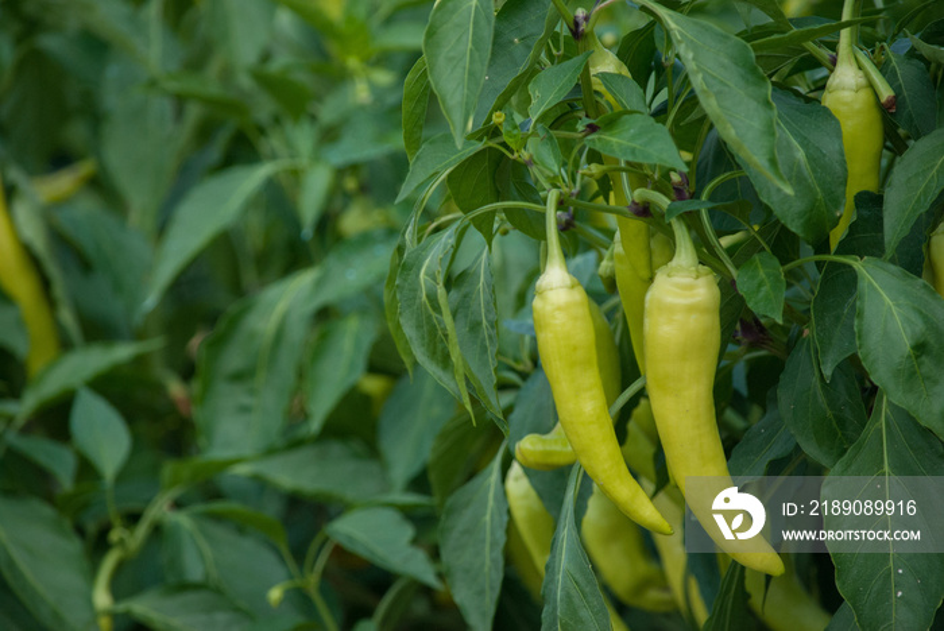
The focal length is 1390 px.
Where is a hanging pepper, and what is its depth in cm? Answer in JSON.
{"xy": [692, 383], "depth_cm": 52.5}
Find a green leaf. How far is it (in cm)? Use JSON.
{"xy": [432, 312], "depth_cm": 54.2}
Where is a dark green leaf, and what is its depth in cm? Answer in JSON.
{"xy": [478, 328], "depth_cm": 56.7}
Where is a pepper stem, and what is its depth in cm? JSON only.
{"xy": [553, 233], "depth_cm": 53.1}
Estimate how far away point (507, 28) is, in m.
0.552
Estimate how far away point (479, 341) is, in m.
0.562
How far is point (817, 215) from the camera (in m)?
0.525
